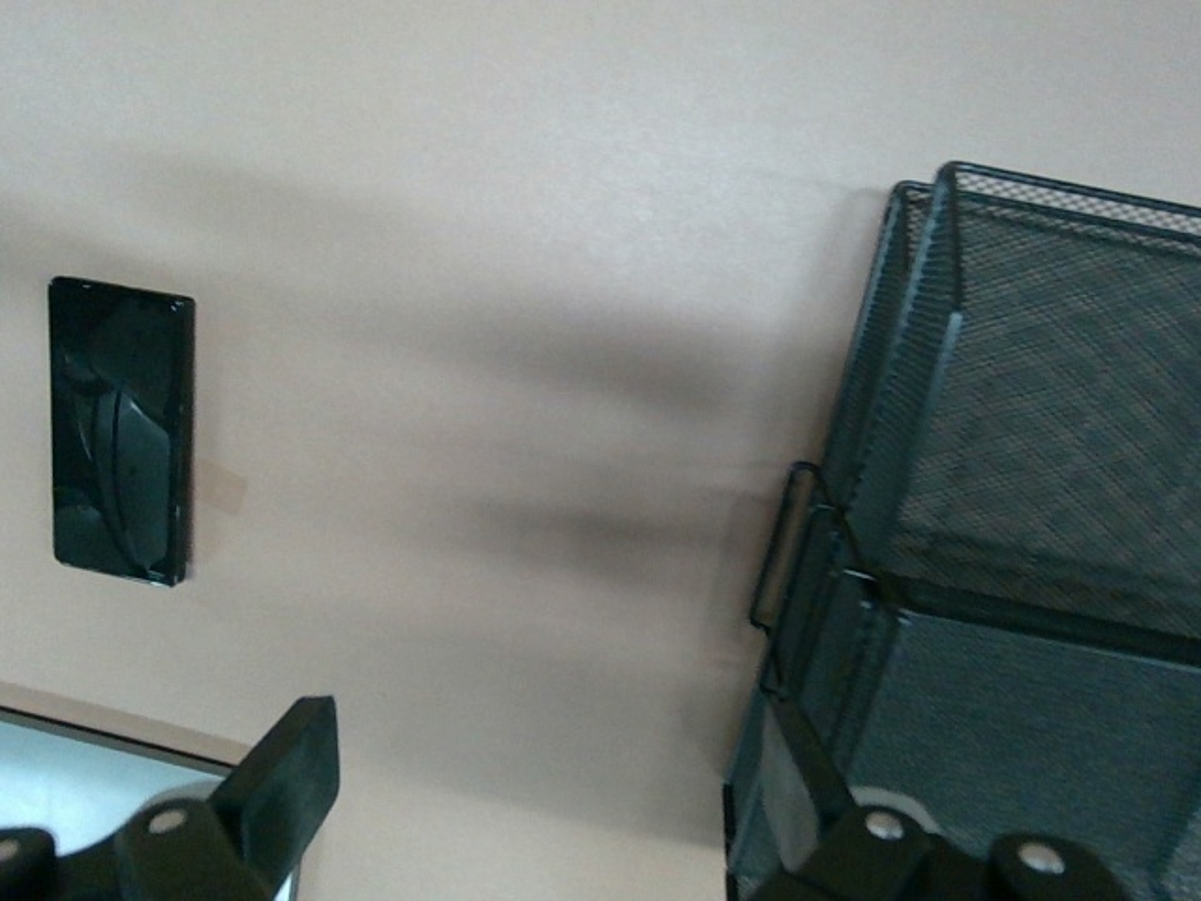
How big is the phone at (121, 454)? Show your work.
Physical size ≈ 15.8 cm
Opposite edges: (121, 286), (121, 575)
Size in pixels = 575 − 286 = 289 px
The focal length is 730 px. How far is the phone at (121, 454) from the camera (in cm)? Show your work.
Depth = focal length × physical size ÷ size in pixels = 730 × 15.8 ÷ 289 = 39.9 cm
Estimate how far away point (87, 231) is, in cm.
36.1
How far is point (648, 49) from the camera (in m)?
0.317
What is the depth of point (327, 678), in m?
0.415
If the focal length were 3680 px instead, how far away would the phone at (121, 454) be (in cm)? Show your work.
Depth = focal length × physical size ÷ size in pixels = 3680 × 15.8 ÷ 289 = 201.2 cm
